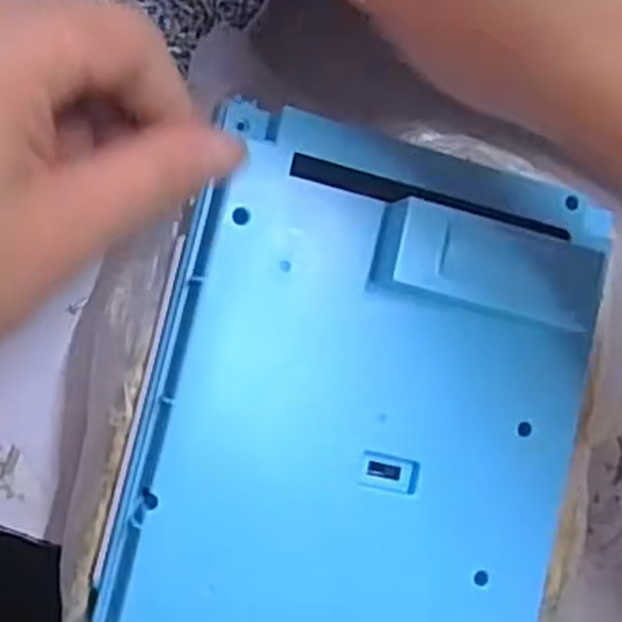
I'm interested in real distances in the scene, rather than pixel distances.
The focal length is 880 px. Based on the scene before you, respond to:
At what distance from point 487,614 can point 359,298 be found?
0.099m

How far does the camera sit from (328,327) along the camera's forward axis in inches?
9.86

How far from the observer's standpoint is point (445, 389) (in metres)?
0.257

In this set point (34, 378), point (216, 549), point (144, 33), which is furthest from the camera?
point (34, 378)

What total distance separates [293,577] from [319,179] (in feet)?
0.366

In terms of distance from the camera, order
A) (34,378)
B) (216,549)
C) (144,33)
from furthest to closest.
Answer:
(34,378) > (216,549) > (144,33)

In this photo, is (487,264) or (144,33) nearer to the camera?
(144,33)

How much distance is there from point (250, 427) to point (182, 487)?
0.96 inches

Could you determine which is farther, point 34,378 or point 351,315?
point 34,378

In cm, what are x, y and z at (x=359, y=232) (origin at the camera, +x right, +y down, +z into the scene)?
(1.4, -2.2, 25.1)

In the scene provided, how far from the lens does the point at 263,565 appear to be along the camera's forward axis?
0.806 feet

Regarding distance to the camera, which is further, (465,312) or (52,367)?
(52,367)

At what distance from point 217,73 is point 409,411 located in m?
0.118

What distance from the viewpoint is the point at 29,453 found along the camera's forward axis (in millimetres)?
285

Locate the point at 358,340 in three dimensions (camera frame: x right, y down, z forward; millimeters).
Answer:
(13, 8, 252)

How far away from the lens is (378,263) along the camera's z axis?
252 millimetres

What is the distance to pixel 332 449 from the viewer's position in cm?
25.0

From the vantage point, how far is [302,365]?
0.249 m

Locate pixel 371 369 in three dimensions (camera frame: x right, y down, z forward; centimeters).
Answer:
(1.7, 1.6, 25.3)

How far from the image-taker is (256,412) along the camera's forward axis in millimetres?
246

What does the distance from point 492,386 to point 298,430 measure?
0.192 ft

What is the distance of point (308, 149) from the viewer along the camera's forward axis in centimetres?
25.0

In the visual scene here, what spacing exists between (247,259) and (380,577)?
9.7 cm
